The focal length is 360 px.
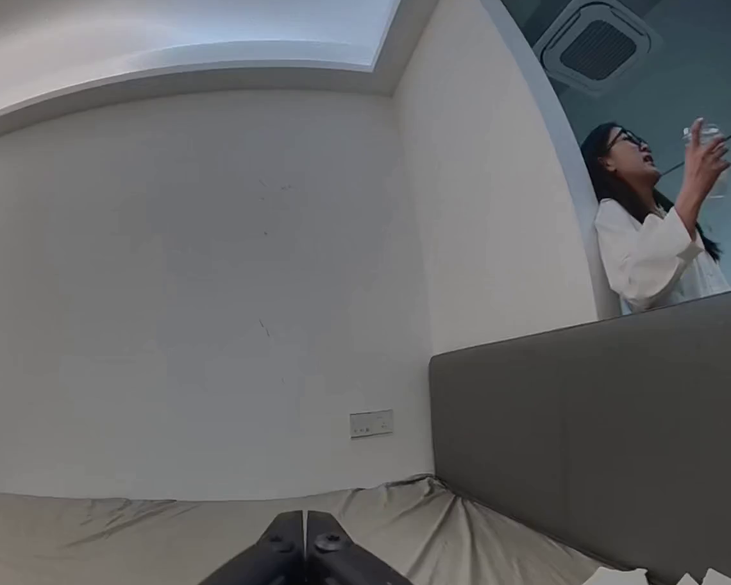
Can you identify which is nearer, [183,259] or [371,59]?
[183,259]

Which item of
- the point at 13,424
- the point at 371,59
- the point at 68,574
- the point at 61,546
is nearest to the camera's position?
the point at 68,574

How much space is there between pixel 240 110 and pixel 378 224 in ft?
2.85

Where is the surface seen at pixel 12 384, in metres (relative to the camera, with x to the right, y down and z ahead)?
(-1.441, 0.312, 0.973)

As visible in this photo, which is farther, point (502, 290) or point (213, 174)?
point (213, 174)

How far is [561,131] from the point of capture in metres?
0.85

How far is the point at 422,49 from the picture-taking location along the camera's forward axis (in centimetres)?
143.4

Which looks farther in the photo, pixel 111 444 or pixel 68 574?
pixel 111 444

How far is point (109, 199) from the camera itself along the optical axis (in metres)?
1.29

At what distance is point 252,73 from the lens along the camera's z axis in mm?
1526

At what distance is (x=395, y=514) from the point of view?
97.8cm

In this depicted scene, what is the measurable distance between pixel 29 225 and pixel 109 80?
0.80 meters

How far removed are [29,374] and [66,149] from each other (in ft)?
3.57

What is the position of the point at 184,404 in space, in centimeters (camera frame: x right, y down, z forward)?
(-66.2, 40.0, 117.8)

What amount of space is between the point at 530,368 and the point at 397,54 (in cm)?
152.4

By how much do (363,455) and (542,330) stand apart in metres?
0.82

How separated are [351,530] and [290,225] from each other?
3.791 feet

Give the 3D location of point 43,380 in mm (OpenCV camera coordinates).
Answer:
(-1270, 299, 1027)

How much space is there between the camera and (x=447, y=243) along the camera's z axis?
1387 mm

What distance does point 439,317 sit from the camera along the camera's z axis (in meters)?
1.46

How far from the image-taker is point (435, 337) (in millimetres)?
1488

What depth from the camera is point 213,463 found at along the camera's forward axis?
114.7cm

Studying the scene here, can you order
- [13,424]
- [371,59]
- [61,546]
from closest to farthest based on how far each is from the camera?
[61,546] → [13,424] → [371,59]
